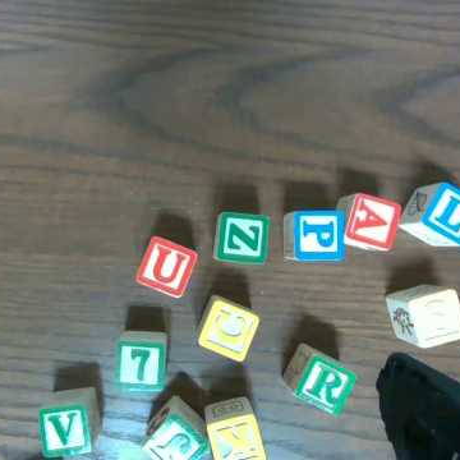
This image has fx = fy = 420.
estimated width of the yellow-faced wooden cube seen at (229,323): 33 millimeters
